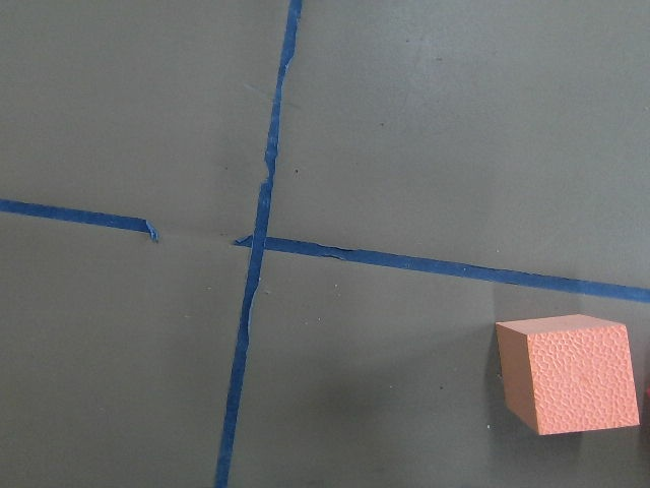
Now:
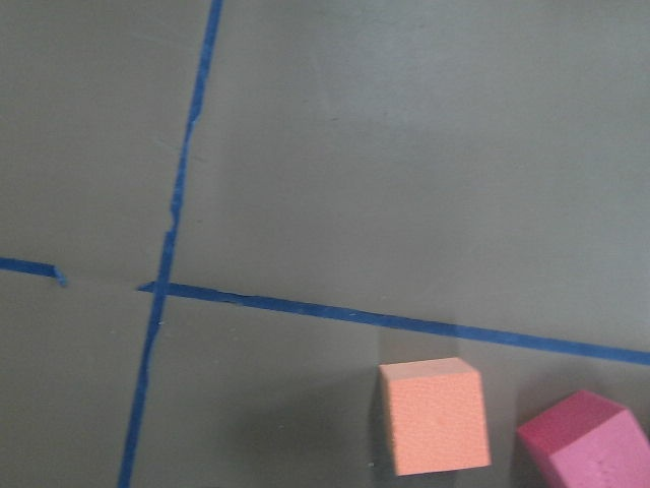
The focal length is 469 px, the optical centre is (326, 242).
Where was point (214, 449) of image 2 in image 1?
[320, 411]
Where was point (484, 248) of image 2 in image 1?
[610, 196]
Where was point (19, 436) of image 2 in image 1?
[115, 398]
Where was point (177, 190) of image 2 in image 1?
[273, 139]
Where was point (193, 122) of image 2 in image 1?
[288, 65]
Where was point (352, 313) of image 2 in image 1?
[465, 268]
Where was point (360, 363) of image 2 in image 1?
[474, 320]
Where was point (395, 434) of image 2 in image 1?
[534, 392]
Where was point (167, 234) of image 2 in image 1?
[263, 185]
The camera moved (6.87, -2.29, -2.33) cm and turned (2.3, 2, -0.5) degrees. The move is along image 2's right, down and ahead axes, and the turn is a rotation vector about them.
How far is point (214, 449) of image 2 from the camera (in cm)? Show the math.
Same point in image 1: (320, 411)
Lens distortion: small
Without the rotation = (320, 411) rotated by (-2.3, -2, 0.5) degrees = (302, 433)
Parallax in x = 302 - 214 = 88 px
Pixels from centre = 302 - 326 = -24 px
Depth = (focal length · move right - pixels from centre · move ahead) / parallax = (469 · 6.87 - (-24) · (-2.33)) / 88 = (3222.03 - 55.92) / 88 = 3166.11 / 88 = 36.0 cm
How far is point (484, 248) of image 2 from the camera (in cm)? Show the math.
Same point in image 1: (610, 196)
Lens distortion: small
Without the rotation = (610, 196) rotated by (-2.3, -2, 0.5) degrees = (588, 218)
Parallax in x = 588 - 484 = 104 px
Pixels from centre = 588 - 326 = 262 px
Depth = (focal length · move right - pixels from centre · move ahead) / parallax = (469 · 6.87 - 262 · (-2.33)) / 104 = (3222.03 - (-610.46)) / 104 = 3832.49 / 104 = 36.9 cm
